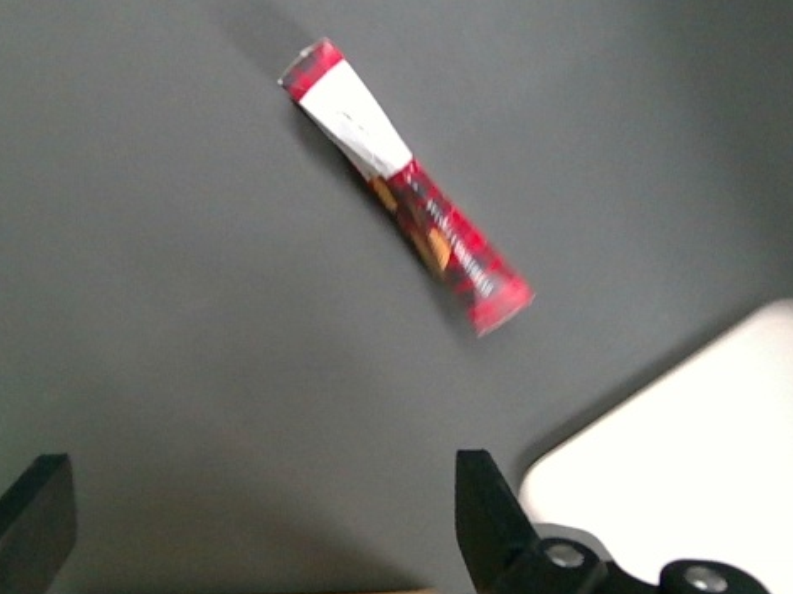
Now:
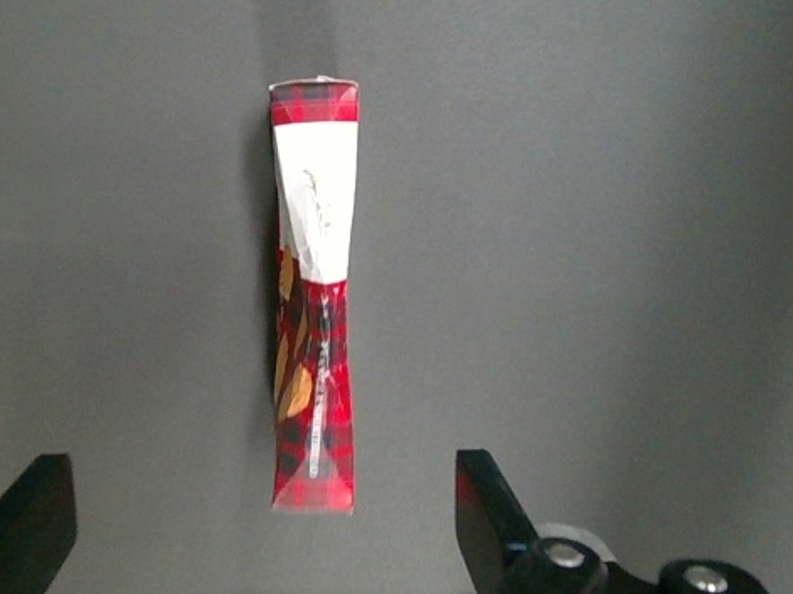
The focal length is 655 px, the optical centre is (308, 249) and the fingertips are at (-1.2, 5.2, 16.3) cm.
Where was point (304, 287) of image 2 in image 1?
[394, 185]
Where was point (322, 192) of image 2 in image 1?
[356, 116]
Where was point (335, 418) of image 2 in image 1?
[475, 245]
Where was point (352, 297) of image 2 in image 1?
[430, 169]
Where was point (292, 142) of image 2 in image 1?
[316, 103]
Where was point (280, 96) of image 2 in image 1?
[289, 83]
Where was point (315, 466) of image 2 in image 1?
[486, 286]
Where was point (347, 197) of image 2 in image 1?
[374, 107]
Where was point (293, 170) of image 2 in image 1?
[331, 118]
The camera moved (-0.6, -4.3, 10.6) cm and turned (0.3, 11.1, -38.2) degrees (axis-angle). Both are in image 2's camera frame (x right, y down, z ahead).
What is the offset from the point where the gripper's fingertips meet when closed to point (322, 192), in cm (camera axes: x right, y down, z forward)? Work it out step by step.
Match in image 1: (356, 116)
Lens distortion: small
With the camera's turn undone = (356, 116) rotated by (-0.3, -11.1, 38.2) degrees = (308, 137)
Parallax in y = 137 - 192 = -55 px
Pixels from centre = 137 - 249 = -112 px
Depth = (focal length * move down - pixels from centre * move ahead) / parallax = (655 * (-4.3) - (-112) * 10.6) / (-55) = (-2816.5 - (-1187.2)) / (-55) = -1629.3 / (-55) = 29.6 cm
Right of the camera = (x - centre x) * depth / focal length = (322 - 308) * 29.6 / 655 = 0.6 cm
Down from the camera = (y - centre y) * depth / focal length = (192 - 249) * 29.6 / 655 = -2.6 cm
Offset = (right, down, depth) - fingertips = (0.6, -2.6, 29.6) - (-1.2, 5.2, 16.3) = (1.8, -7.8, 13.3) cm
Would the fingertips close on that exact spot? no
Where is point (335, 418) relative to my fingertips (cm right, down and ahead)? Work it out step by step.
Match in image 1: (475, 245)
Lens distortion: small
With the camera's turn undone = (475, 245) rotated by (-0.3, -11.1, 38.2) degrees = (320, 309)
Parallax in y = 309 - 418 = -109 px
Pixels from centre = 309 - 249 = 60 px
Depth = (focal length * move down - pixels from centre * move ahead) / parallax = (655 * (-4.3) - 60 * 10.6) / (-109) = (-2816.5 - 636) / (-109) = -3452.5 / (-109) = 31.7 cm
Right of the camera = (x - centre x) * depth / focal length = (335 - 308) * 31.7 / 655 = 1.3 cm
Down from the camera = (y - centre y) * depth / focal length = (418 - 249) * 31.7 / 655 = 8.2 cm
Offset = (right, down, depth) - fingertips = (1.3, 8.2, 31.7) - (-1.2, 5.2, 16.3) = (2.5, 3.0, 15.4) cm
Would the fingertips close on that exact spot? no
